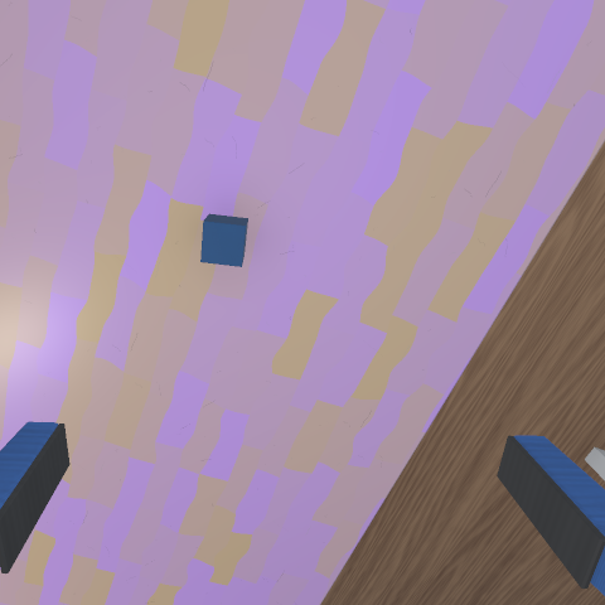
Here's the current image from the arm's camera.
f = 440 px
### Is the gripper more to the left than the cube near (223, 240) is?
a: Yes
b: No
b

### left/right + up/down from the gripper axis to point (184, 451)
a: 2.5 inches to the left, 7.4 inches up
b: 2.5 inches to the right, 7.4 inches up
c: 2.5 inches to the right, 7.4 inches down
d: 2.5 inches to the left, 7.4 inches down
d

### To get the tool pointing straight at point (260, 61), which way do I go and by how much?
a: 0.1 inches to the left, 4.5 inches up
b: 0.1 inches to the left, 4.5 inches down
a

### Estimate the left/right move needed to align the gripper with point (372, 386).
a: 3.6 inches to the left
b: 3.6 inches to the right
b

